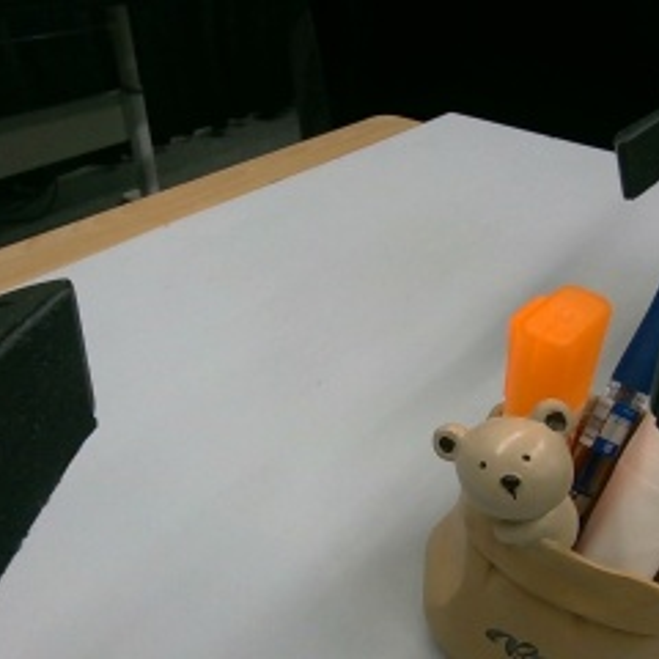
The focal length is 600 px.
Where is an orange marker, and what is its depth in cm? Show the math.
Pixel: (558, 325)
Edges: (510, 348), (598, 354)
Size in the image = √((598 − 510)² + (354 − 348)²) = 88 px
Actual size ≈ 2.3 cm
Distance = focal length × actual size / size in the image = 600 × 2.3 / 88 = 15.7 cm
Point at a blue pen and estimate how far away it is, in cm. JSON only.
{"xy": [619, 407], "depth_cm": 18.1}
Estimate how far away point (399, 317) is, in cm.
36.5
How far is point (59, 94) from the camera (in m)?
1.97
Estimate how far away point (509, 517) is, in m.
0.14
